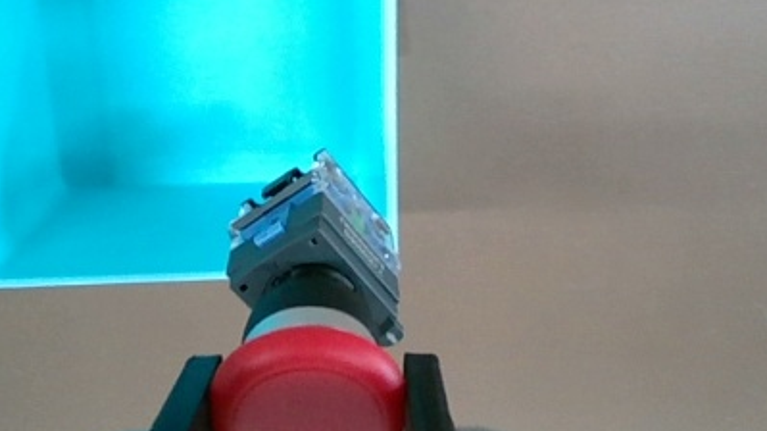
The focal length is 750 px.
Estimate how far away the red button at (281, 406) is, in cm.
14.2
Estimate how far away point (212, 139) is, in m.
0.312
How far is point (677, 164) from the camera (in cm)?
32.6
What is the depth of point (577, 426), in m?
0.361
